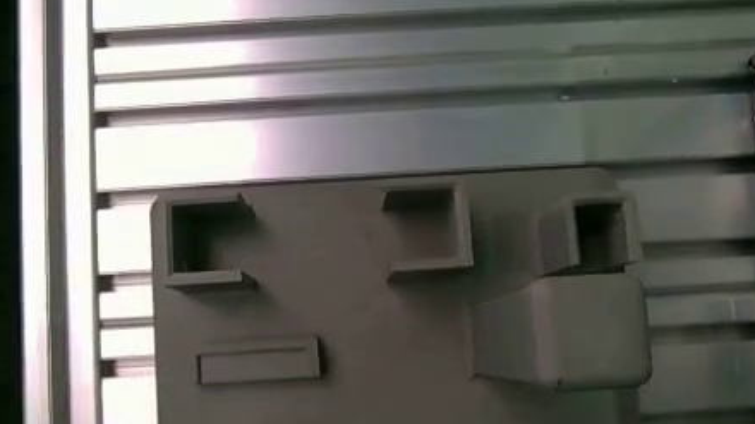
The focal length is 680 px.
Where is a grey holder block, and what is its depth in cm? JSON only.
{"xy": [565, 333], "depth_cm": 17.1}
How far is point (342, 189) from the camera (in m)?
0.317
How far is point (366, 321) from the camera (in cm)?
31.0
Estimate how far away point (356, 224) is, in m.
0.315
